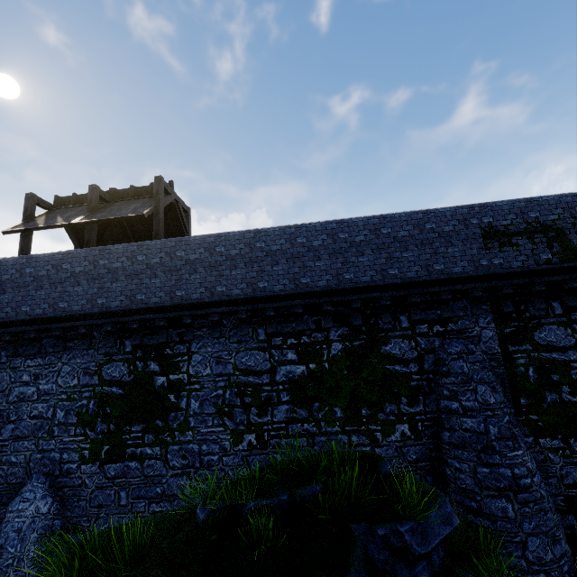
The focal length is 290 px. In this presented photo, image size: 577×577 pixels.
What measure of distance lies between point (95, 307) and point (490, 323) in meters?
13.9

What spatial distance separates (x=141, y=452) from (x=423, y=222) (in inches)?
494

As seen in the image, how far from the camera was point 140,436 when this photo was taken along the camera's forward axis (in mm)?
9984

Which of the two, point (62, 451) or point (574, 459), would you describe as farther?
point (62, 451)

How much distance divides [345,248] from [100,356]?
32.2 ft

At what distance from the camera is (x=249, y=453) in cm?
956

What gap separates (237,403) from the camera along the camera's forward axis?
9.91 meters

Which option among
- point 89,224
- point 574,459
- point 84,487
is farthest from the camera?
point 89,224

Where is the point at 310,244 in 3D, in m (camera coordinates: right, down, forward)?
(0.79, -1.56, 10.31)

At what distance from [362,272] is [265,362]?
4614 mm

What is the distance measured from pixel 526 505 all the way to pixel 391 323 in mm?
5590

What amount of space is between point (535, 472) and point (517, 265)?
604cm

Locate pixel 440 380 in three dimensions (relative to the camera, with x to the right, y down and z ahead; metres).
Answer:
(4.87, 2.96, 9.25)

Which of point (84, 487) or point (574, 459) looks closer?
point (574, 459)

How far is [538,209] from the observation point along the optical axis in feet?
32.2

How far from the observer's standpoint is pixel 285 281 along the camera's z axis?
10117 mm

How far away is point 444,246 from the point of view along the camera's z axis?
9867mm

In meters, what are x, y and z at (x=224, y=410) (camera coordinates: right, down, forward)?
(-2.18, 4.19, 9.91)

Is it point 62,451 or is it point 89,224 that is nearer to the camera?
point 62,451

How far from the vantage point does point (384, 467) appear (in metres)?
6.55

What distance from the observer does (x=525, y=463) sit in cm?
767

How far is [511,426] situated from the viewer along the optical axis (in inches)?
319

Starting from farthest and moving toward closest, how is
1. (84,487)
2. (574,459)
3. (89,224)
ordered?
(89,224) → (84,487) → (574,459)
